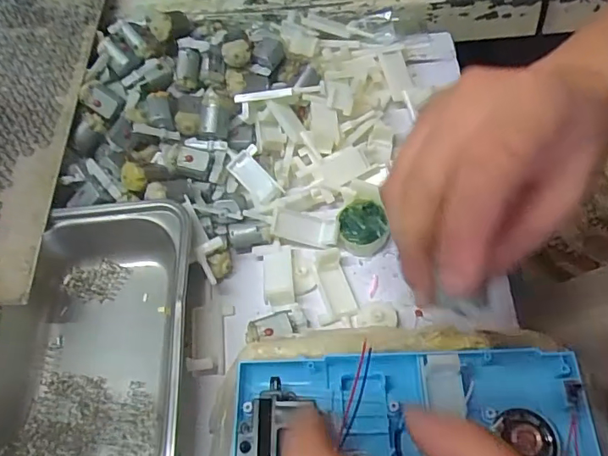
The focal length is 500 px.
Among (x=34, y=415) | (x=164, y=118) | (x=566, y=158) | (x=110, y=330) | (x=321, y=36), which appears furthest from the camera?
(x=321, y=36)

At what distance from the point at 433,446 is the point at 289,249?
6.65 inches

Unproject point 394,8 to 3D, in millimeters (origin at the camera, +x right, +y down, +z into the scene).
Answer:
(75, -182, 415)

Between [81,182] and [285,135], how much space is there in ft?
0.440

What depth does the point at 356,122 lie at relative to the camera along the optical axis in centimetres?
34.6

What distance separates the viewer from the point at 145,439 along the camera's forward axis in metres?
0.269

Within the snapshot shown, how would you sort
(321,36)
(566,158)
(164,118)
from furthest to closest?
(321,36)
(164,118)
(566,158)

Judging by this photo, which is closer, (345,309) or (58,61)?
(345,309)

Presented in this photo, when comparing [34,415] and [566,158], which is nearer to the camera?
[566,158]

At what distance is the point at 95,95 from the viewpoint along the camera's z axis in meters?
0.345

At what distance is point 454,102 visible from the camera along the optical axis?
206mm

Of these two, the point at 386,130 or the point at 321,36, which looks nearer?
the point at 386,130

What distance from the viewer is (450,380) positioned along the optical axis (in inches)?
9.38

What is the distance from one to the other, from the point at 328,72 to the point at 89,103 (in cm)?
16.9

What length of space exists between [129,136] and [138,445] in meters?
0.196

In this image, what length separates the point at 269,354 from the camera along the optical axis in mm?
257

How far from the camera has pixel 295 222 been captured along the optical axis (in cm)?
31.7

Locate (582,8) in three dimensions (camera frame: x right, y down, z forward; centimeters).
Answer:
(23.4, -18.5, 42.3)

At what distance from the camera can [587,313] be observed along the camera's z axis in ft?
1.207

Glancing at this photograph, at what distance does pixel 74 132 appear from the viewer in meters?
0.344

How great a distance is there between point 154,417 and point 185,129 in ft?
0.613

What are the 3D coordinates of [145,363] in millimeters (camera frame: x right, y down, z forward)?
(-92, 78, 291)

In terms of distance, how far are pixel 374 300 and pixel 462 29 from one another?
270 millimetres
